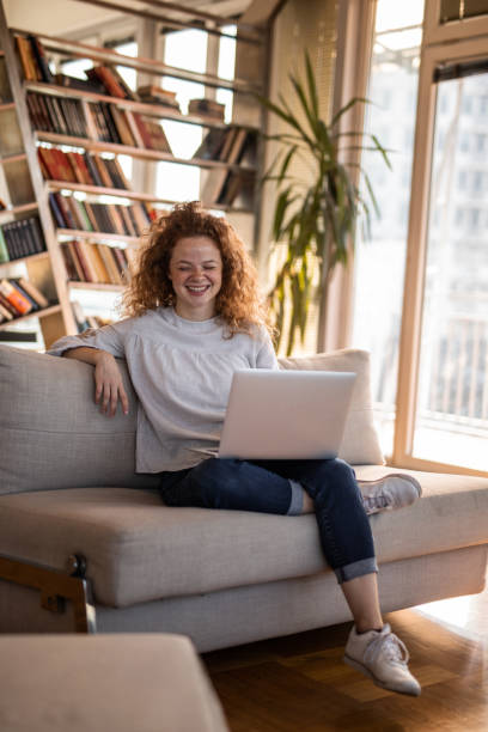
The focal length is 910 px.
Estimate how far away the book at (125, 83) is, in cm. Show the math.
Edge pixels: (119, 67), (135, 99)
Real size ~ 19.5 cm
Size in the image = sqrt((135 - 119)**2 + (99 - 67)**2) = 36 px
Distance from the camera = focal length * real size / size in the image = 910 * 19.5 / 36 = 492.9 cm
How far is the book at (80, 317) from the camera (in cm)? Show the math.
Edge pixels: (76, 301), (84, 332)
Real size ~ 16.6 cm
Size in the image = sqrt((84 - 76)**2 + (332 - 301)**2) = 32 px
Distance from the camera = focal length * real size / size in the image = 910 * 16.6 / 32 = 472.1 cm
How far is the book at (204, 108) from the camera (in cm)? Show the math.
Edge pixels: (188, 104), (224, 112)
Real size ~ 21.4 cm
Size in the image = sqrt((224 - 188)**2 + (112 - 104)**2) = 37 px
Distance from the camera = focal length * real size / size in the image = 910 * 21.4 / 37 = 526.3 cm
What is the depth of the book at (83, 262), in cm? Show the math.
Edge pixels: (78, 240), (91, 283)
Real size ~ 23.5 cm
Size in the image = sqrt((91 - 78)**2 + (283 - 240)**2) = 45 px
Distance from the camera = focal length * real size / size in the image = 910 * 23.5 / 45 = 475.2 cm
